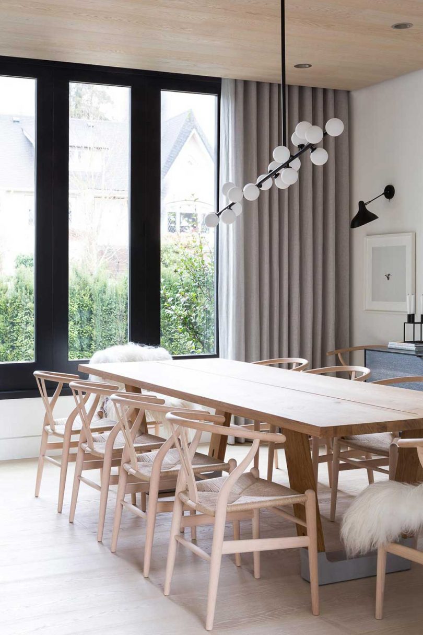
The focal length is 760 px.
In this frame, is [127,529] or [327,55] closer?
[127,529]

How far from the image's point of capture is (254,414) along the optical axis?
289 cm

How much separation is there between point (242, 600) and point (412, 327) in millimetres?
3163

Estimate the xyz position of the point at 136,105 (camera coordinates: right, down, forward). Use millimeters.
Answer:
(-554, -1563, 5621)

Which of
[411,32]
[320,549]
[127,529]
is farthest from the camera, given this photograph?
[411,32]

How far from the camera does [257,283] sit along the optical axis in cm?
586

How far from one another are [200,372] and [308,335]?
2.04m

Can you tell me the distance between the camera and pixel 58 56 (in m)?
5.11

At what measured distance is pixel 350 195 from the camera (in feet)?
20.3

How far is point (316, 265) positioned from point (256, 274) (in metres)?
0.55

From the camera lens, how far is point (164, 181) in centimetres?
580

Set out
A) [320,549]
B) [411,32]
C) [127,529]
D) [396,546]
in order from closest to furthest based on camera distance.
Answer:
[396,546] < [320,549] < [127,529] < [411,32]

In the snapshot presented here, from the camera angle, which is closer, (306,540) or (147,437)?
(306,540)

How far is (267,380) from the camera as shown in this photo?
3795mm

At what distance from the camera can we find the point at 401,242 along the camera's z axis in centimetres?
562

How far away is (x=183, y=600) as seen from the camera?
2854 millimetres

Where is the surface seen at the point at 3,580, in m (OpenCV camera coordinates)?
(-0.83, 1.05, 3.04)

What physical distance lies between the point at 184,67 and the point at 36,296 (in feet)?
6.34

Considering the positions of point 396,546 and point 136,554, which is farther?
point 136,554

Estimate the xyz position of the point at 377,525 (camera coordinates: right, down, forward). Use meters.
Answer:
(0.56, 0.69, 2.54)

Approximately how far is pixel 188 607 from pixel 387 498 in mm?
844

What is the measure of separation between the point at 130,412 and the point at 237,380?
0.60 m

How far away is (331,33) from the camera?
457 centimetres
